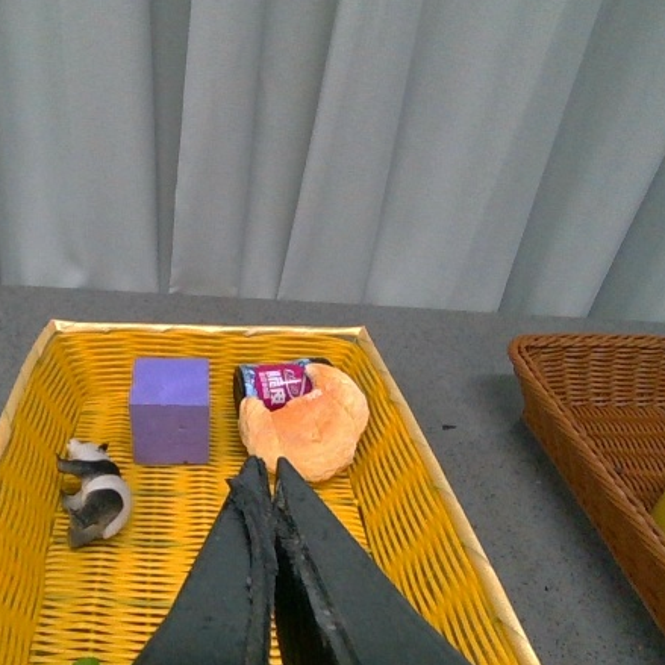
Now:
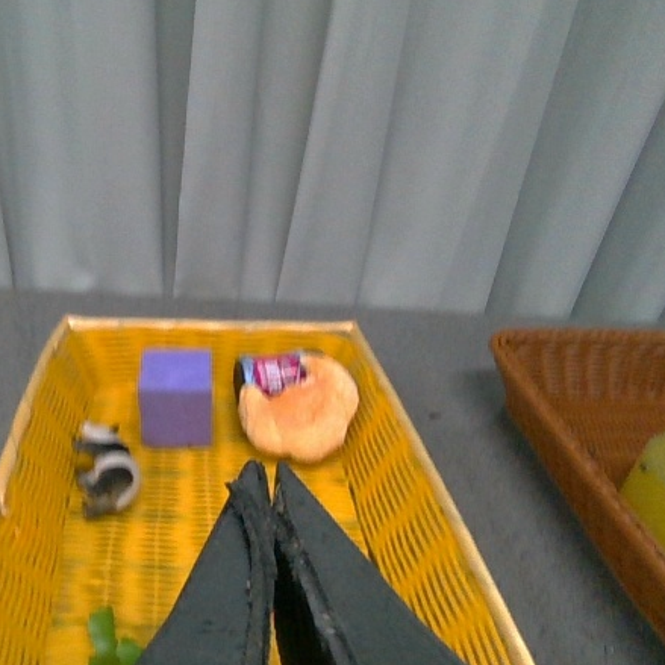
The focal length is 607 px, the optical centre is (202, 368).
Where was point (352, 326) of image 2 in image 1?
[360, 330]
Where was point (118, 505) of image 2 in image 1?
[107, 533]
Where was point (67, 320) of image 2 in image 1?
[54, 323]
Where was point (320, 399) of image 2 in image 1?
[327, 413]
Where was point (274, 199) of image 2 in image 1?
[277, 191]
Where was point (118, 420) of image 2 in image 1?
[108, 436]
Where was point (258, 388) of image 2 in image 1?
[260, 401]
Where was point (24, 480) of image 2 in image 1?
[2, 509]
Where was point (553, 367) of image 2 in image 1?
[575, 375]
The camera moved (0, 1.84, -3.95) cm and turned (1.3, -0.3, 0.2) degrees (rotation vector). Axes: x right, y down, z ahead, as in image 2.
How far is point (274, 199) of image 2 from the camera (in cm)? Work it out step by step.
Same point in image 1: (277, 191)
Lens distortion: small
With the camera's turn undone = (277, 191) rotated by (-1.3, 0.3, -0.2) degrees = (279, 205)
Parallax in y = 205 - 199 = 6 px, too small to triangulate
Depth by eye ≈ 66.4 cm
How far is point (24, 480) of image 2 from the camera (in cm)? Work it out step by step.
Same point in image 1: (2, 509)
Lens distortion: small
With the camera's turn undone = (2, 509) rotated by (-1.3, 0.3, -0.2) degrees = (5, 524)
Parallax in y = 524 - 480 = 44 px
Pixels from centre = 524 - 368 = 156 px
Depth = (focal length · move down - pixels from centre · move ahead) / parallax = (607 · 1.84 - 156 · (-3.95)) / 44 = (1116.88 - (-616.2)) / 44 = 1733.08 / 44 = 39.4 cm
